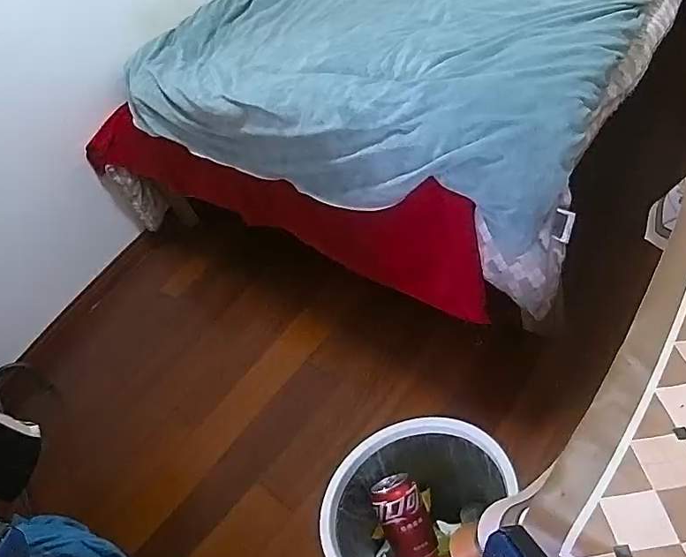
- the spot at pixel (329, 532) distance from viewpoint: 62.6 cm
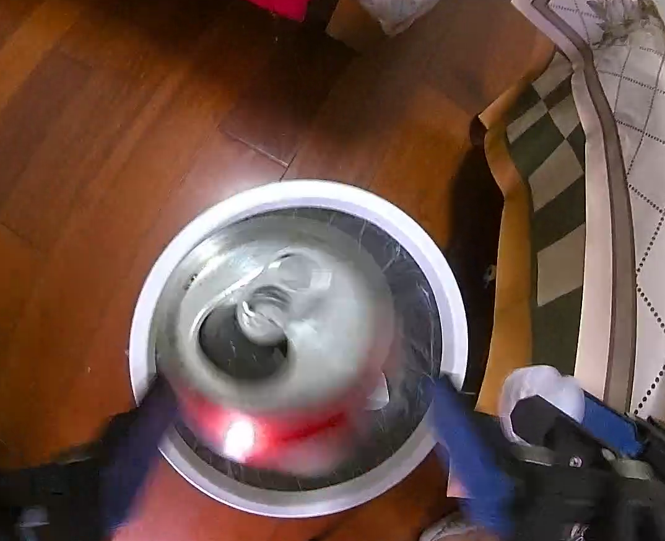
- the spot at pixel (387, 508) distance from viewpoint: 55.7 cm
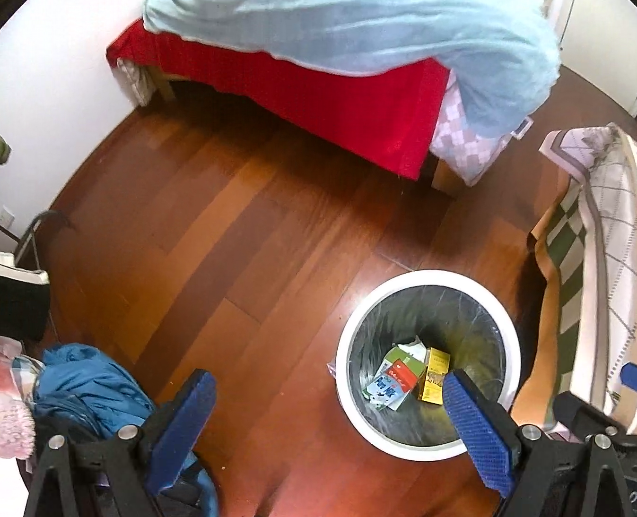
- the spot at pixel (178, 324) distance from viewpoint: 68.1 cm
